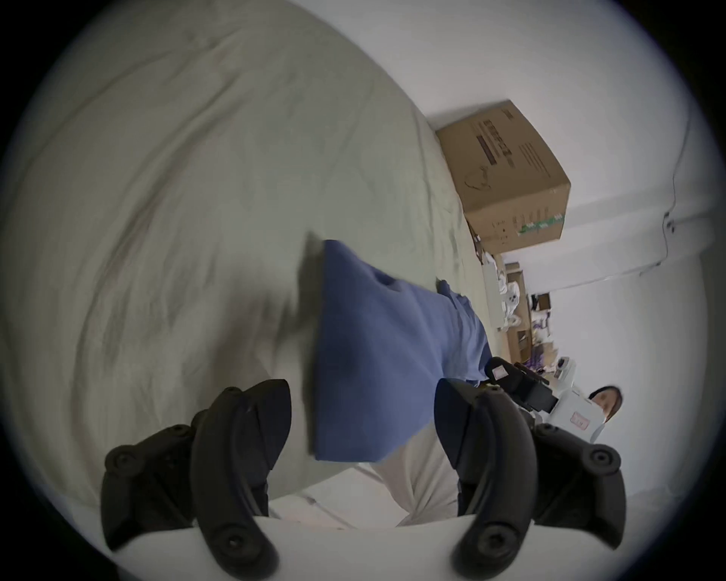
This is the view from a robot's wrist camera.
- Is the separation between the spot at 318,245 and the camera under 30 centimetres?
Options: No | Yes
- Yes
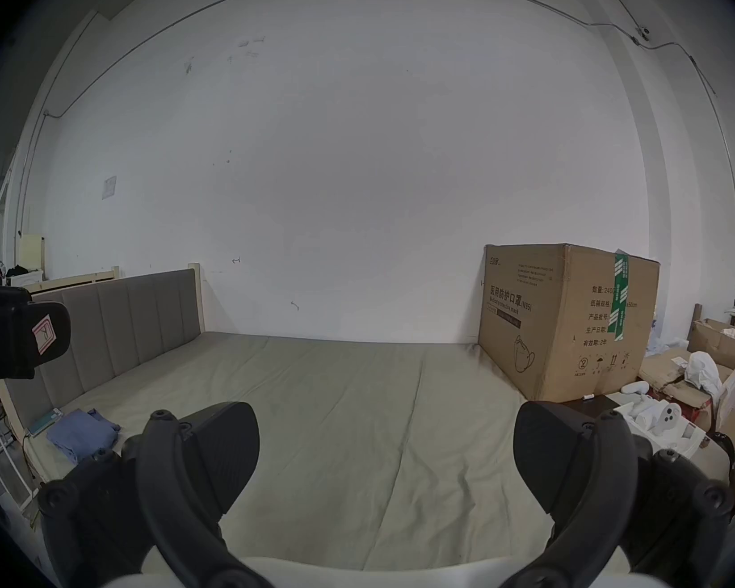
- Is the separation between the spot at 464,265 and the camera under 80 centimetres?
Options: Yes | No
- No
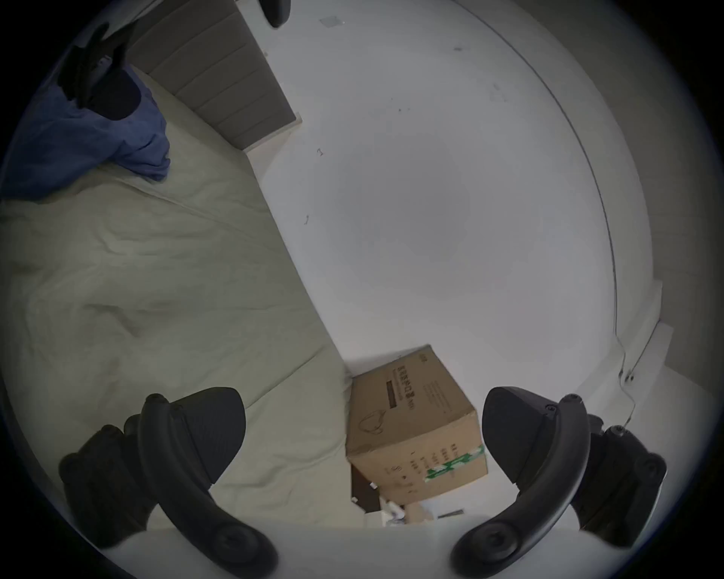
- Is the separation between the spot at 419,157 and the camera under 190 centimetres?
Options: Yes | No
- Yes
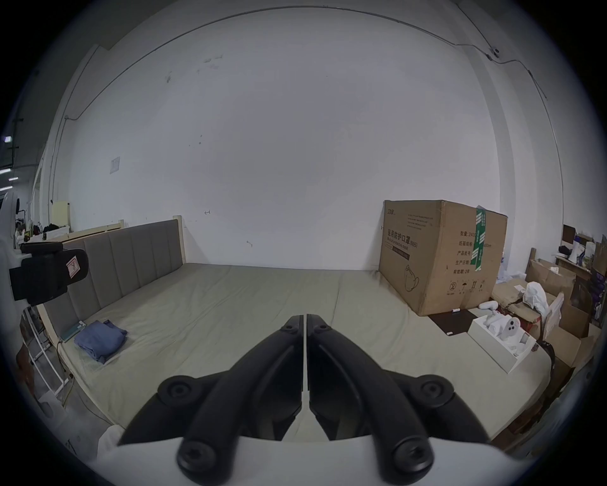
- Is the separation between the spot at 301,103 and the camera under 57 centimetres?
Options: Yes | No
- No
